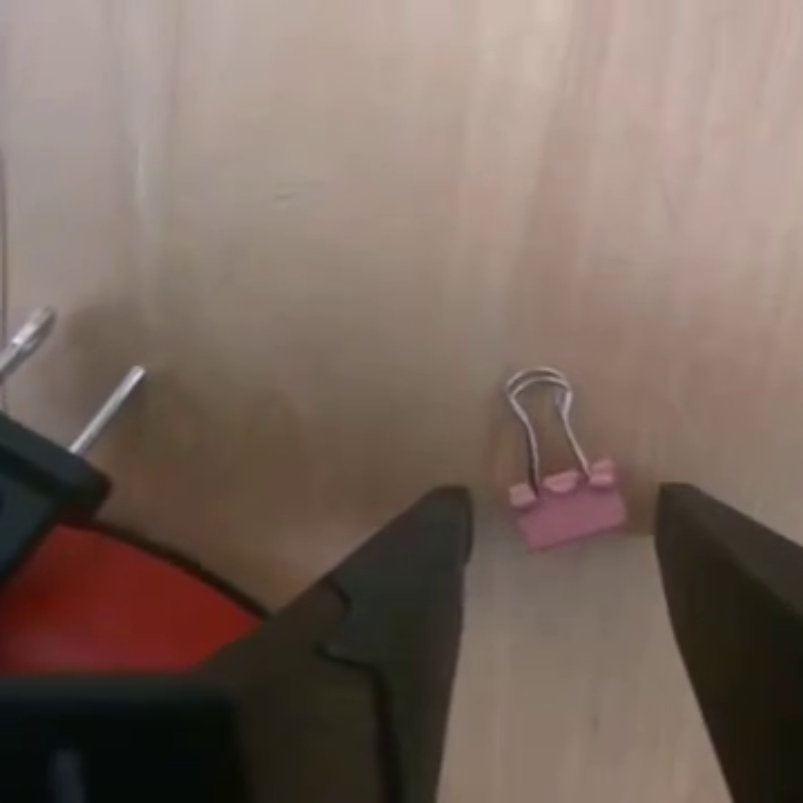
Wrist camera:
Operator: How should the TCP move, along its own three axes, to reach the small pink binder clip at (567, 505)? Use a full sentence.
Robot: In the tool frame, the small pink binder clip at (567, 505) is offset from the fingertips by 0.2 cm right, 0.4 cm up and 0.1 cm back.
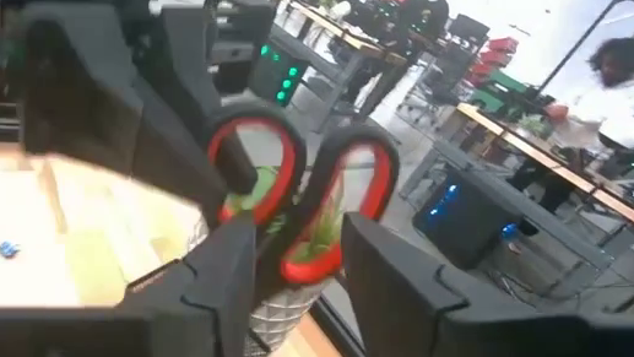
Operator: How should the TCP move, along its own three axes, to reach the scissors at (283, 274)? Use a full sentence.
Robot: In the tool frame, the scissors at (283, 274) is offset from the fingertips by 0.2 cm left, 2.9 cm down and 2.3 cm forward.
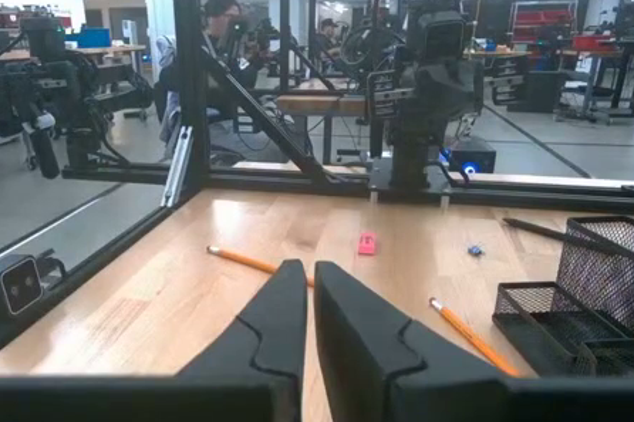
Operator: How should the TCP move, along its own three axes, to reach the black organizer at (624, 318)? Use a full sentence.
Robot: In the tool frame, the black organizer at (624, 318) is offset from the fingertips by 26.1 cm right, 14.3 cm down and 20.2 cm forward.
